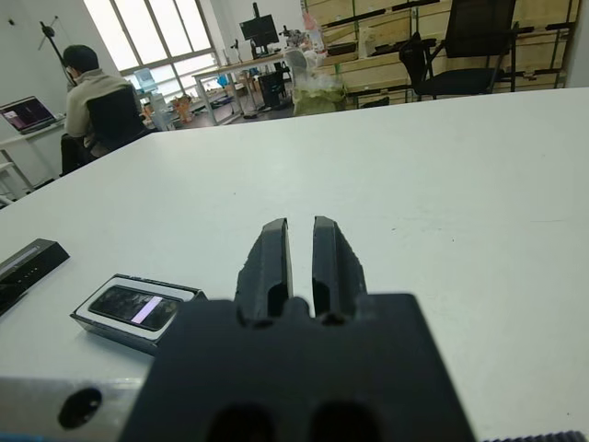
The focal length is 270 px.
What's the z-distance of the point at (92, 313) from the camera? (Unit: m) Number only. 0.213
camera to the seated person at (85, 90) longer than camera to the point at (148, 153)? yes
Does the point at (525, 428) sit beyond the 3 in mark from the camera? yes
